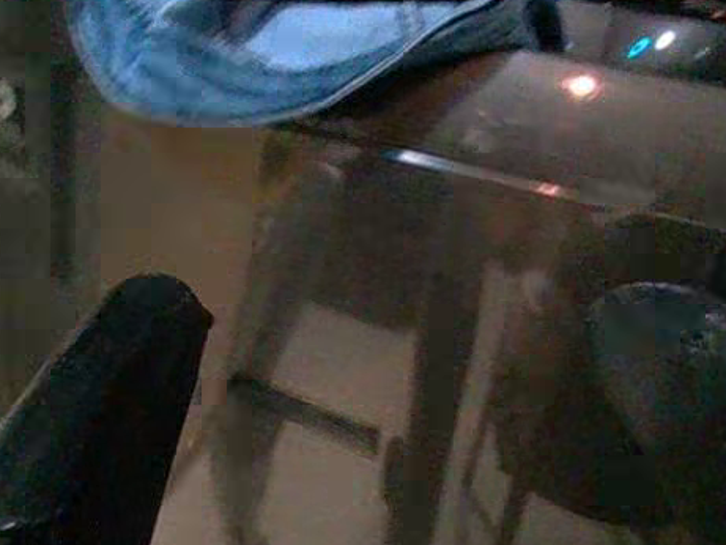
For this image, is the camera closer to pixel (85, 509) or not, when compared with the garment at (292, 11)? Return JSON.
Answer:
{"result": true}
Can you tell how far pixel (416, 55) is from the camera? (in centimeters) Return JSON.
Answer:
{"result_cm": 23.1}
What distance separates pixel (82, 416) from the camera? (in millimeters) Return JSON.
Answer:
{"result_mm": 63}
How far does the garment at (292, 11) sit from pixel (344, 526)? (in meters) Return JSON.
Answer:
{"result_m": 0.275}
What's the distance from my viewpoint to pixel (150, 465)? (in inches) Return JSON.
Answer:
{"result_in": 3.1}
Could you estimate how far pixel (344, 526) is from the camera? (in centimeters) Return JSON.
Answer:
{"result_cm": 36.5}
